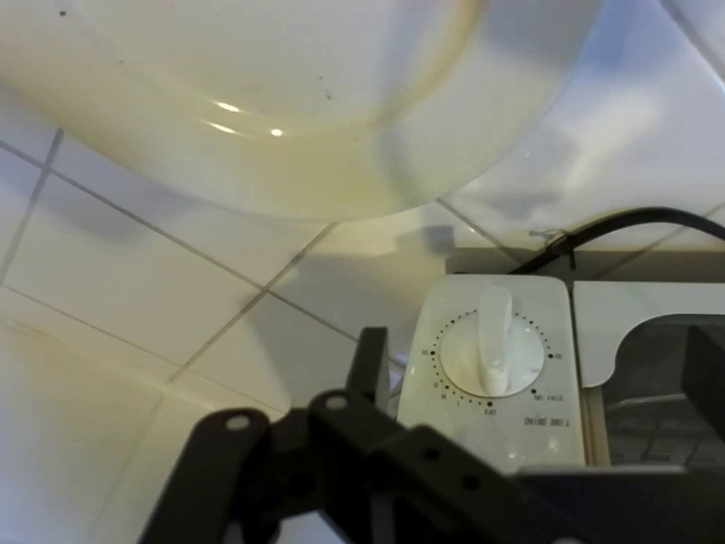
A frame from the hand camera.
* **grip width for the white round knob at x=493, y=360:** 3.4 cm
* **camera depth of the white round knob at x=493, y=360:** 19.1 cm
